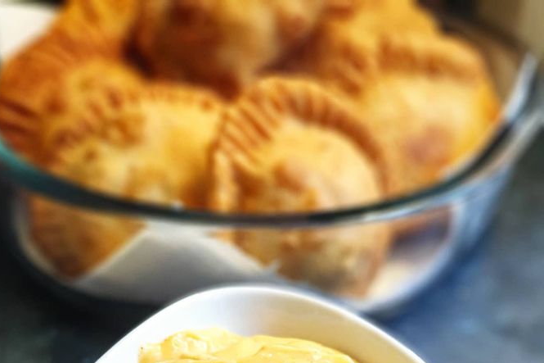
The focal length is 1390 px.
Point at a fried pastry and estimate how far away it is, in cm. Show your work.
Position in the image: (303, 178)
Endpoints: (257, 84), (355, 294)
Size in pixels = sqrt((355 - 257)^2 + (294 - 84)^2) = 232 px
True size ≈ 8.3 cm
Depth = focal length * true size / size in pixels = 1390 * 8.3 / 232 = 49.7 cm
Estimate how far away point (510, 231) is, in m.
0.623
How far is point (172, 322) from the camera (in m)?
0.393
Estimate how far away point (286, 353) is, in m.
0.372
